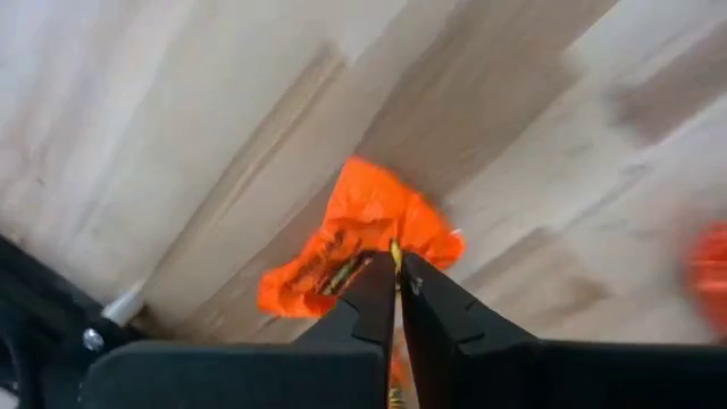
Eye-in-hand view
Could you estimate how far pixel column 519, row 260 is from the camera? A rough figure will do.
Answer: Roughly 144 mm.
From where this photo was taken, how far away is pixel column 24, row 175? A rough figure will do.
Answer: Looks like 156 mm.
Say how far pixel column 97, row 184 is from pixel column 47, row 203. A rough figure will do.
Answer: The distance is about 30 mm.
